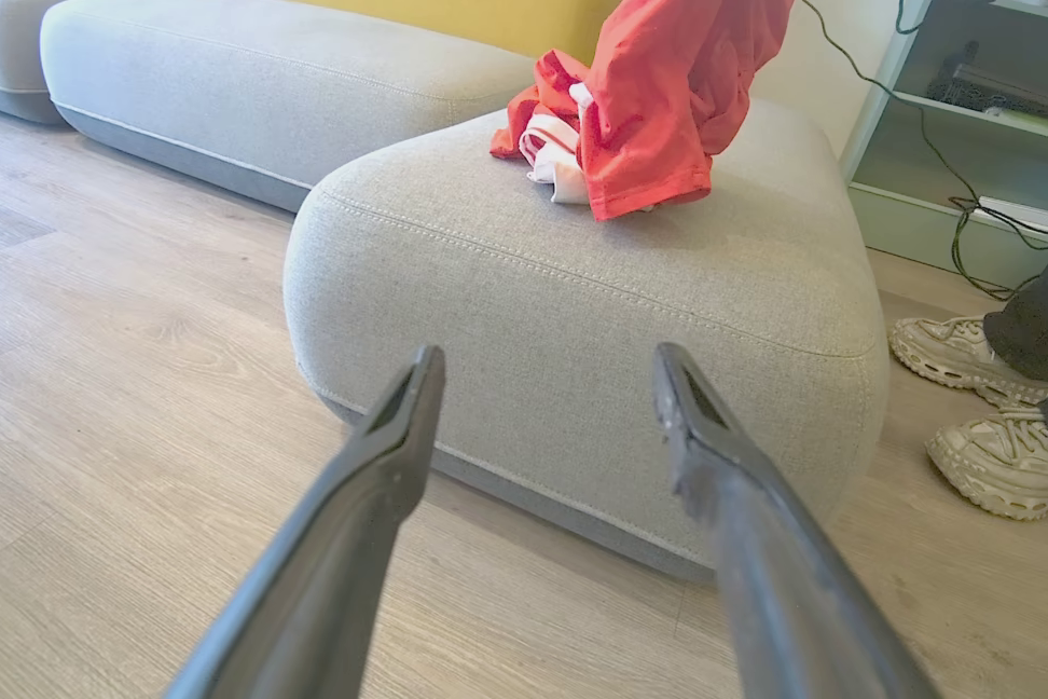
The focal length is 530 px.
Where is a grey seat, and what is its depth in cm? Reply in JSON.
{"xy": [575, 300], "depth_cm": 41.8}
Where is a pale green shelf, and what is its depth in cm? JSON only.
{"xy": [1006, 138], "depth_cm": 131.1}
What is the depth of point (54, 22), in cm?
110.7
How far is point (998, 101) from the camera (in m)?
1.268
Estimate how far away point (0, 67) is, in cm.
120.5
